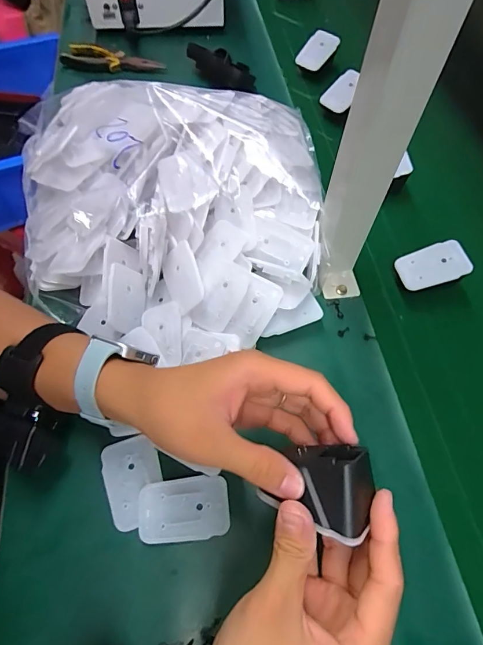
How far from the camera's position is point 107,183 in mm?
422

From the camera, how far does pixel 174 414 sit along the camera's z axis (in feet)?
0.81

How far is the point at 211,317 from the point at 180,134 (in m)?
0.20

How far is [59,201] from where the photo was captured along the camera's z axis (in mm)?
440

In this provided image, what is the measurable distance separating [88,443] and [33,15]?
1.39 metres

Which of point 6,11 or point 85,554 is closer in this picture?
point 85,554

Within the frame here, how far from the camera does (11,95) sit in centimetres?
85.3

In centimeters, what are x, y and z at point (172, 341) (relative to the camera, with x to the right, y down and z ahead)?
(-6.4, 1.8, 37.0)

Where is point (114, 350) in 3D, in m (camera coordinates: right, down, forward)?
(-0.091, 0.021, 0.284)

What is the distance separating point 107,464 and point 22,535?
7.7cm

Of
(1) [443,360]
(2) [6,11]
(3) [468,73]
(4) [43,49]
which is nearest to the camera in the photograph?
(1) [443,360]

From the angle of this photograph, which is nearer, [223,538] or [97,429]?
[223,538]

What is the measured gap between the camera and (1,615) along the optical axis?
0.928ft

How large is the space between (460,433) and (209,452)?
0.25 meters

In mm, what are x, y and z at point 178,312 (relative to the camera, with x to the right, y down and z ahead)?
(-60, -9, 382)

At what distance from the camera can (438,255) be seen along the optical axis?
0.41 m

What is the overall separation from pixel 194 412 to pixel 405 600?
21.8cm

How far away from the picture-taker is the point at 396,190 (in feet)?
1.63

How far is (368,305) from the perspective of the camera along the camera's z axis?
42.2 centimetres

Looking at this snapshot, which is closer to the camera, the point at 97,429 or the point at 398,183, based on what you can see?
the point at 97,429

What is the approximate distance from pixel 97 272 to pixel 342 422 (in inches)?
11.32

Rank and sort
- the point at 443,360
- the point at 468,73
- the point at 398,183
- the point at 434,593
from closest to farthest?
the point at 434,593, the point at 443,360, the point at 398,183, the point at 468,73

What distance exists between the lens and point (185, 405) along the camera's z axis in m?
0.25
